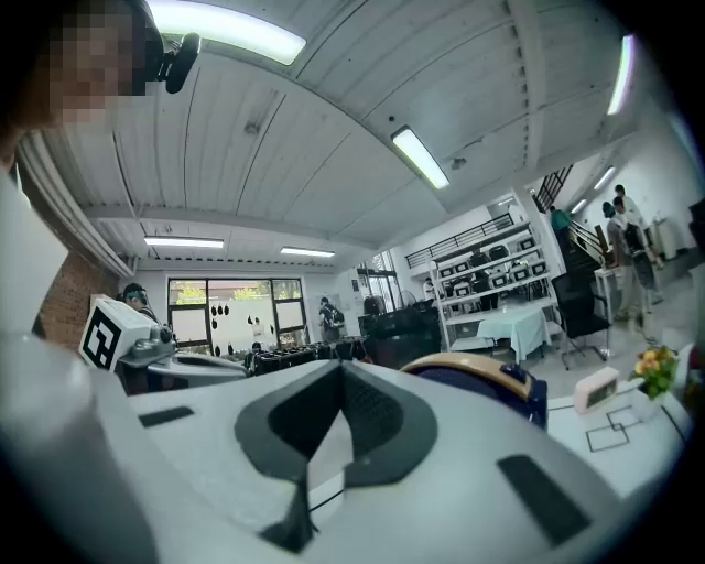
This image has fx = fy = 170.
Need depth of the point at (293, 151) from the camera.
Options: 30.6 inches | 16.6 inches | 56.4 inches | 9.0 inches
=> 56.4 inches
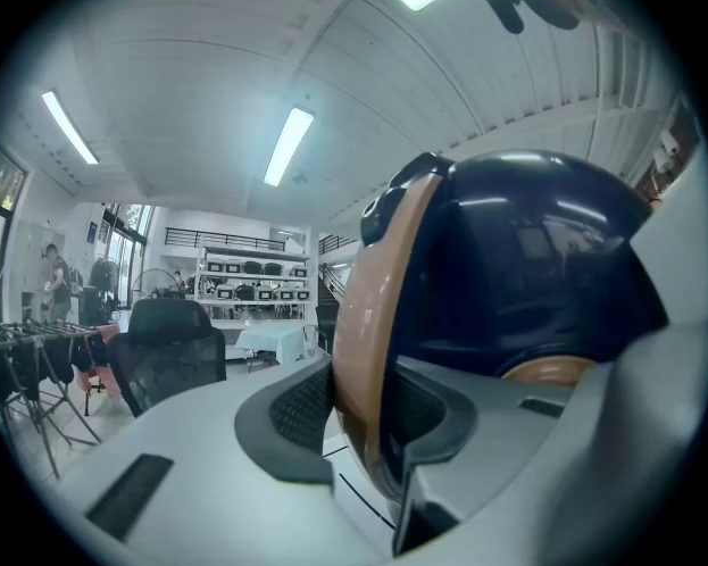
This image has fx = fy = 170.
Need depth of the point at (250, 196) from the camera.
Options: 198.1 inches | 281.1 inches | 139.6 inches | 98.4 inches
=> 98.4 inches
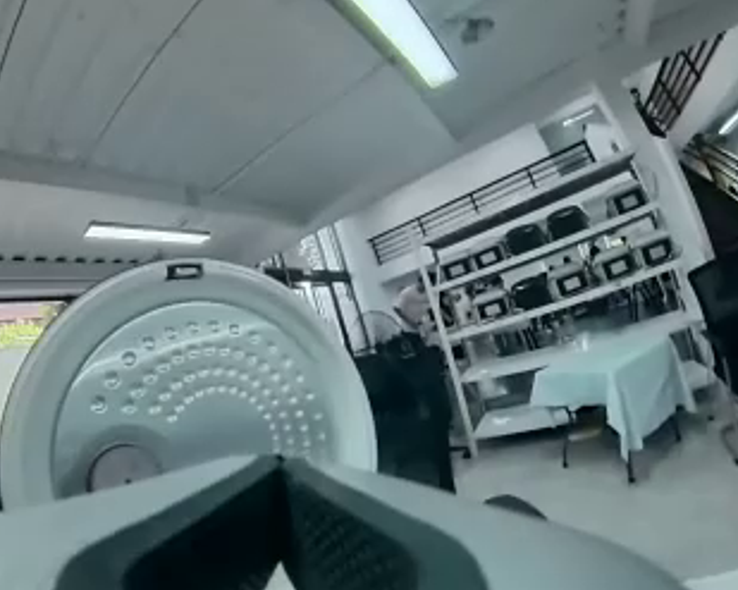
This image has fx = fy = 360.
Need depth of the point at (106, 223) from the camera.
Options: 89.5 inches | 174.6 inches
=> 89.5 inches
